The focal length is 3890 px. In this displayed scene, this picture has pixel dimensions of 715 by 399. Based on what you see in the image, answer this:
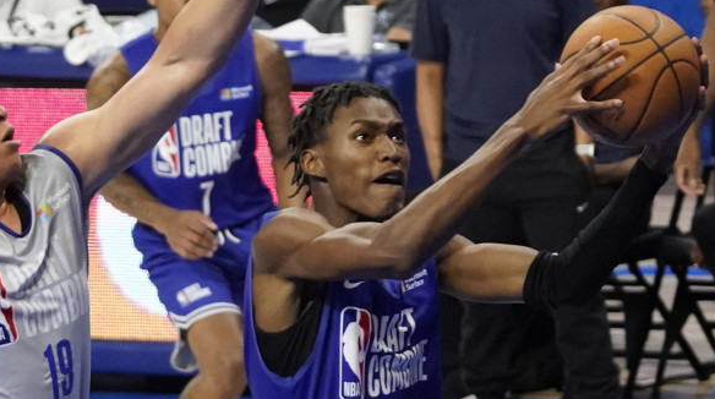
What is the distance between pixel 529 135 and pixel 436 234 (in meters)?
0.46

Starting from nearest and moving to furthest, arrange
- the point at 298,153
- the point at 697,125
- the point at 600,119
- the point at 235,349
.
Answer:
1. the point at 600,119
2. the point at 298,153
3. the point at 235,349
4. the point at 697,125

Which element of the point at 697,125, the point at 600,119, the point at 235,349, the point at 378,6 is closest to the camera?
the point at 600,119

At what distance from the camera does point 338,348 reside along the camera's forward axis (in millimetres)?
7874

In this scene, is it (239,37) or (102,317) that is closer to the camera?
(239,37)

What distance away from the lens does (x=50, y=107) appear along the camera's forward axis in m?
16.7

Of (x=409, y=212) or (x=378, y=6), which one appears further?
(x=378, y=6)

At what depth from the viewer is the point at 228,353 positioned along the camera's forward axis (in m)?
11.8

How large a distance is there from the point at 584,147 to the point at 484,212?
9.41ft

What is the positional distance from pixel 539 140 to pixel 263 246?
4.42ft

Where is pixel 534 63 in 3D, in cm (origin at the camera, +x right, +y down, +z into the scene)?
(65, -50, 1423)

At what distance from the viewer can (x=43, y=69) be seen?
1671cm

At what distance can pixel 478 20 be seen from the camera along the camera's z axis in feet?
46.9

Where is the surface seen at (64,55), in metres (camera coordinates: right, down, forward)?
(-1.25, -0.61, 16.62)

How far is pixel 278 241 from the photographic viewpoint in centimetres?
781

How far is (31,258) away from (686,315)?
10.1m

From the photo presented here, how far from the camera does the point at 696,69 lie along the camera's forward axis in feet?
24.5

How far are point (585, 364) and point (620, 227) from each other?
699 centimetres

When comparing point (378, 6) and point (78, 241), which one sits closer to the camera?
point (78, 241)

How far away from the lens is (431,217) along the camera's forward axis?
6993mm

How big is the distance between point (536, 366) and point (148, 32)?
15.3 feet

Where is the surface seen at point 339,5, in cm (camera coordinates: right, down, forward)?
(-9, -93, 1870)

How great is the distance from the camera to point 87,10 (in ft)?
55.1
